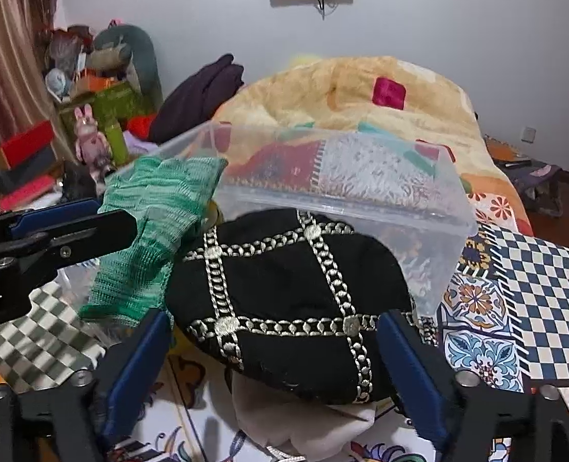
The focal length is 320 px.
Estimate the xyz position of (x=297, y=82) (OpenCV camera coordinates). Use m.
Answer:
(0.037, -0.409, 0.809)

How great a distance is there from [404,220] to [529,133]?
73.79 inches

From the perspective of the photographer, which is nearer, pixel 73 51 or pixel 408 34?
pixel 408 34

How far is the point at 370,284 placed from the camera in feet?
0.43

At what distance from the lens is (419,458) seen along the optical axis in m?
0.12

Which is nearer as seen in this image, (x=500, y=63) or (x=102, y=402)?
(x=102, y=402)

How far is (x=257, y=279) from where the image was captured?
13.3cm

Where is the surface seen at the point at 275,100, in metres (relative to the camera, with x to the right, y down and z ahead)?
(-0.023, -0.362, 0.830)

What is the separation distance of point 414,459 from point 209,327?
0.418 ft

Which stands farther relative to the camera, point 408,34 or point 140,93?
point 140,93

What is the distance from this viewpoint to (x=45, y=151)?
0.98 m

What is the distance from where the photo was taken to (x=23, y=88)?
1233mm

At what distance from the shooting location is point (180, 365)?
176mm

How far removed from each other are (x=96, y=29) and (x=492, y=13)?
7.785 feet

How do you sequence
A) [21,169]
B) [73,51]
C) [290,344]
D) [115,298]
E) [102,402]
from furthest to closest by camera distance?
[73,51], [21,169], [115,298], [290,344], [102,402]

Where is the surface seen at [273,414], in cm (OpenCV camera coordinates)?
(-0.4, 8.3, 12.6)

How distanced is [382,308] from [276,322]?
0.04m

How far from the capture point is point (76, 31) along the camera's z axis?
1401 millimetres

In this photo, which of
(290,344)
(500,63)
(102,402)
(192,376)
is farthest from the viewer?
(500,63)

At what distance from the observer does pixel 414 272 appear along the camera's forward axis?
18.0 centimetres

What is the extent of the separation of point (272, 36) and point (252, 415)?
1726mm

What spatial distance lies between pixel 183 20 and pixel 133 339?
1.92 m

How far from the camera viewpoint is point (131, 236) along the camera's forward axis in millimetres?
137
